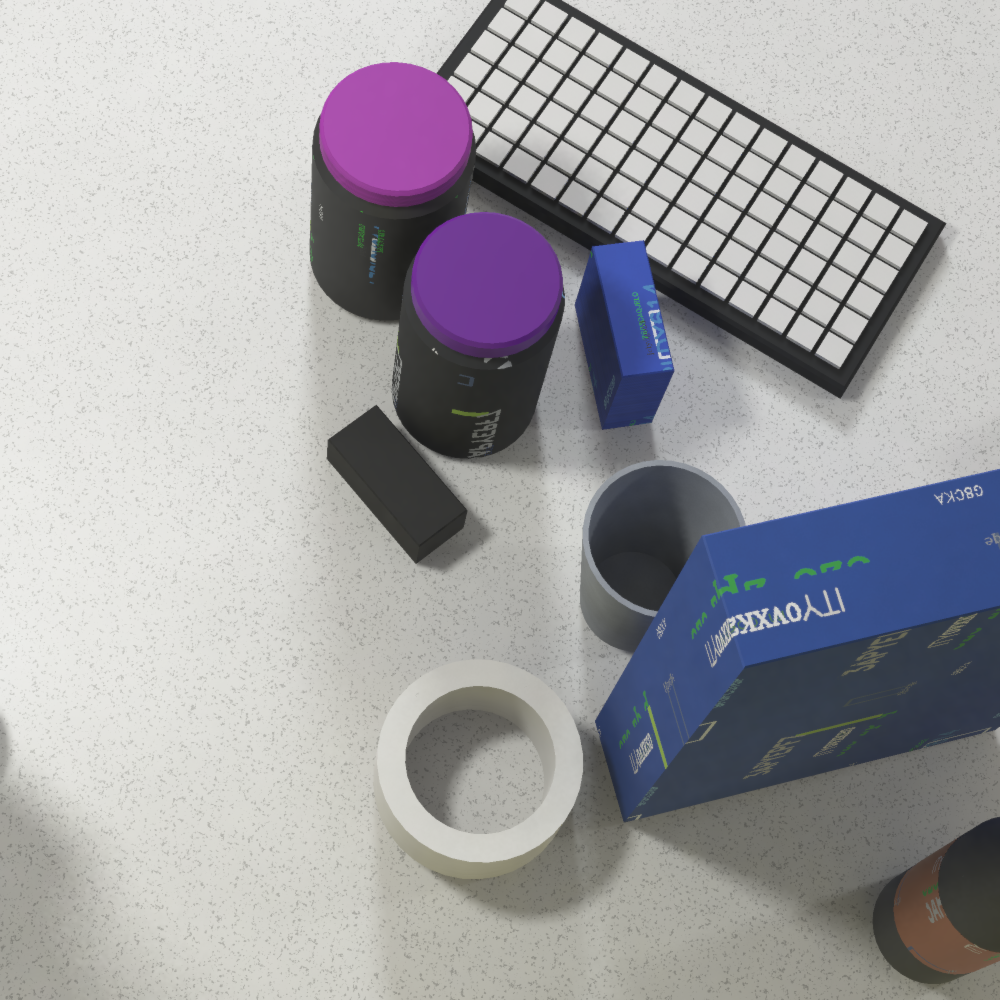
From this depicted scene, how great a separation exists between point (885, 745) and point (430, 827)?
24.1 centimetres

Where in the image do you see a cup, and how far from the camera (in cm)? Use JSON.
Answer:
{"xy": [645, 543], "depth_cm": 111.8}

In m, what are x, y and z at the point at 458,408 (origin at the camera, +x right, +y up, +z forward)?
(-0.022, 0.048, 1.071)

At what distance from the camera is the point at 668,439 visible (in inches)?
45.58

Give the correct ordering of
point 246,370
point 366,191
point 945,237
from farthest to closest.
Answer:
point 945,237 > point 246,370 > point 366,191

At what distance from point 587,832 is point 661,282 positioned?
31.9cm

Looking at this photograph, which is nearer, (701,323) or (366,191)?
(366,191)

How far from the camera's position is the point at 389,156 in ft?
3.399

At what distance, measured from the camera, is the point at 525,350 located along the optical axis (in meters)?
1.024

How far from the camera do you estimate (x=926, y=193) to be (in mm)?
1230

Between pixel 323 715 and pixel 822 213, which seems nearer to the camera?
pixel 323 715

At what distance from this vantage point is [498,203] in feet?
3.934

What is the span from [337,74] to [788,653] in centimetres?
56.1

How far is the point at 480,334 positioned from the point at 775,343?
0.233 meters

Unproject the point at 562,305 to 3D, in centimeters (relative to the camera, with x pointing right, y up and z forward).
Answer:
(3.2, 9.8, 103.7)

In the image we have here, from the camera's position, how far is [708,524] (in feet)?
3.498

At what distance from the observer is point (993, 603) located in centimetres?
81.7

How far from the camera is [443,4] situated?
4.076 feet
